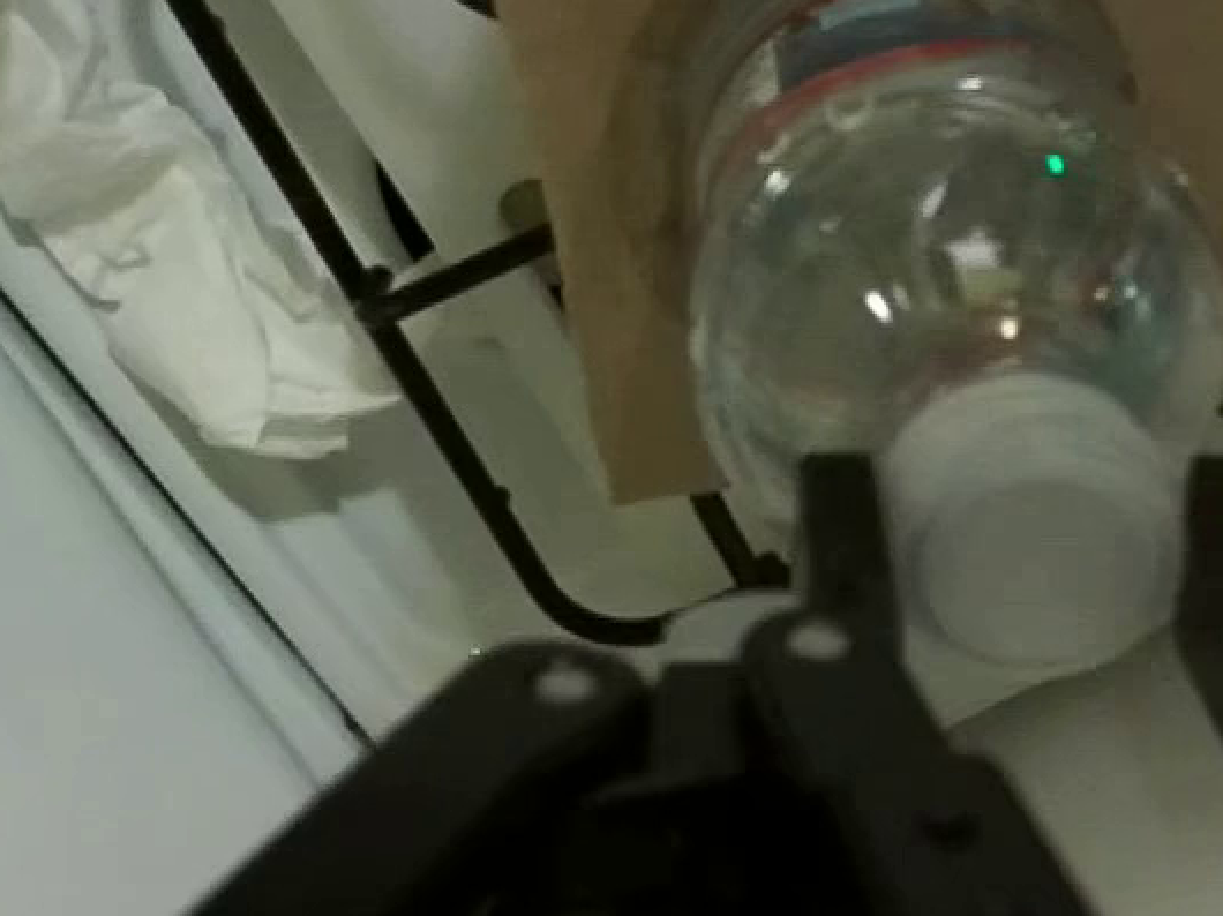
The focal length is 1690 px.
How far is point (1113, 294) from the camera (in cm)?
17.7
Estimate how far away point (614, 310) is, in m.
0.266
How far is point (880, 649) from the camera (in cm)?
12.6
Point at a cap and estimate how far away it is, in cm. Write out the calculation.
Pixel: (1032, 481)
Edge pixels: (1007, 373), (1071, 669)
Size in the image = sqrt((1071 - 1007)**2 + (669 - 373)**2) = 303 px
Actual size ~ 2.9 cm
Depth = focal length * actual size / size in the image = 1690 * 2.9 / 303 = 16.2 cm
